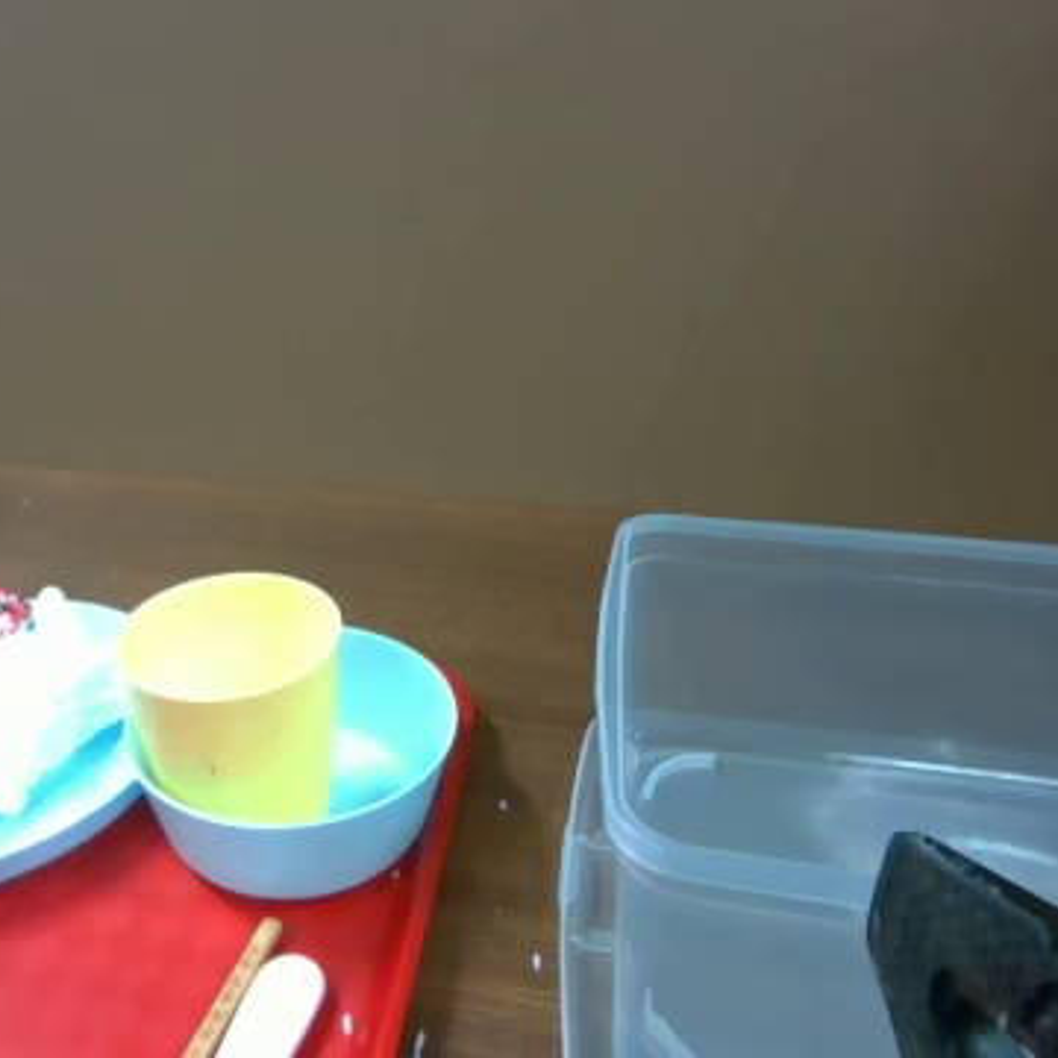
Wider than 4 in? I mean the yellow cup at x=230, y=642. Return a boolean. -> false
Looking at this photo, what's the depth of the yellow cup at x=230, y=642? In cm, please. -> approx. 34.6 cm
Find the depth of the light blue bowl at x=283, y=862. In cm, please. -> approx. 31.0 cm
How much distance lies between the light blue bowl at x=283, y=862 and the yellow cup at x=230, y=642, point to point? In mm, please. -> approx. 80 mm
